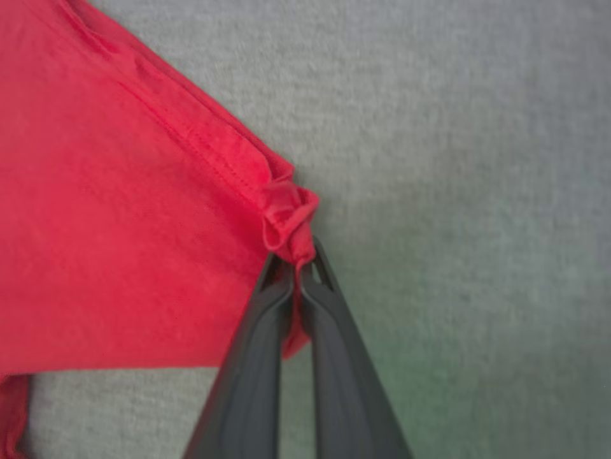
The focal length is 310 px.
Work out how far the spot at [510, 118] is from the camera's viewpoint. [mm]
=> 119mm.
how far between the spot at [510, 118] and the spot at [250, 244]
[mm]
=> 110mm.
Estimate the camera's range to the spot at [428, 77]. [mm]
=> 122mm.
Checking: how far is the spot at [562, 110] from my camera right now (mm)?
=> 119mm.
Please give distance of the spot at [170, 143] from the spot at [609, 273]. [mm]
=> 174mm.
